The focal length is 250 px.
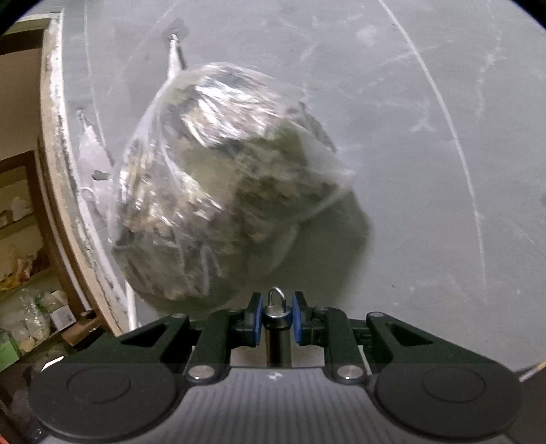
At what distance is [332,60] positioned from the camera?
0.219 metres

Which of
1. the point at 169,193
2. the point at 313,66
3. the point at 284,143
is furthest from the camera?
the point at 313,66

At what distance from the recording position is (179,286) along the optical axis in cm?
22.3

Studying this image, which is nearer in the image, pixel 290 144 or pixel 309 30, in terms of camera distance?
pixel 290 144

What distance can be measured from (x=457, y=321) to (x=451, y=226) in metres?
0.125

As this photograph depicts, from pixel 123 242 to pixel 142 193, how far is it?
0.049 m

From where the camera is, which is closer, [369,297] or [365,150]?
[365,150]

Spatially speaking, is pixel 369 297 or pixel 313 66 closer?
pixel 313 66

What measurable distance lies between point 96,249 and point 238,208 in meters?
0.462

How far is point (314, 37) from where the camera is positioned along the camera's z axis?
0.216m

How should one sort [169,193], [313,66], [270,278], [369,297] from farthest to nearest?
[270,278], [369,297], [313,66], [169,193]

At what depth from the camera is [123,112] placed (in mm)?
424

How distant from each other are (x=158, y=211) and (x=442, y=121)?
0.917 feet

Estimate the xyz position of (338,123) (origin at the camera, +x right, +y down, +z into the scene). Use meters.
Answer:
(0.068, -0.116, 0.243)

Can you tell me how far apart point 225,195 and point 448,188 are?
21.2cm

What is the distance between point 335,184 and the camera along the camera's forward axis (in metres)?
0.213

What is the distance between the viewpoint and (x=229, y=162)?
17.6cm

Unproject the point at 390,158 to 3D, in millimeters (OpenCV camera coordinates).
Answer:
(117, -76, 230)

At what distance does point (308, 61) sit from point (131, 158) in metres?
0.215

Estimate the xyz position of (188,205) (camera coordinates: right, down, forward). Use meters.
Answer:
(-0.067, -0.023, 0.191)

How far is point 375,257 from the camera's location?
0.897 ft

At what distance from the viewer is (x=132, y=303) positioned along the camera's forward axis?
41.3 centimetres

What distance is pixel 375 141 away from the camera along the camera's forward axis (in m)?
0.231
